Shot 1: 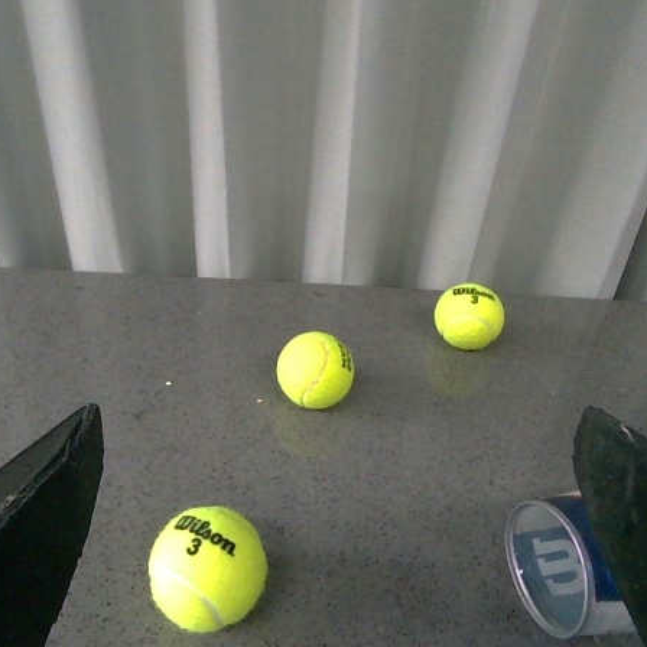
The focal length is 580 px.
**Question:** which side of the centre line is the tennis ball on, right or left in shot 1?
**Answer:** left

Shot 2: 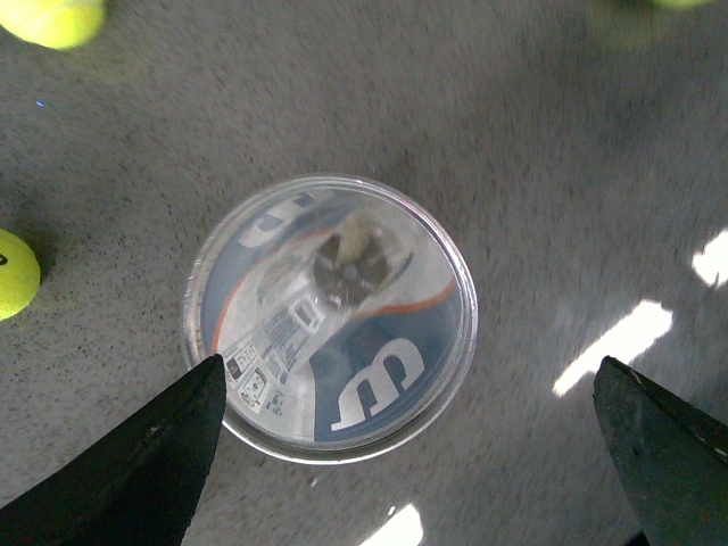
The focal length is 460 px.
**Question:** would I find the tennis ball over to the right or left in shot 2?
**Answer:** left

